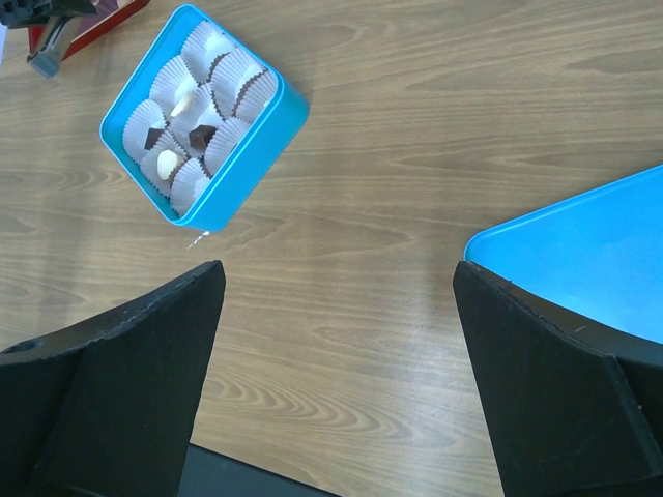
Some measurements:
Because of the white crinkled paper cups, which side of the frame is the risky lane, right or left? Left.
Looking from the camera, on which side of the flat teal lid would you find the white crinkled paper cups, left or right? Left.
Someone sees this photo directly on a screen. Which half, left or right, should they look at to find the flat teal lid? Right.
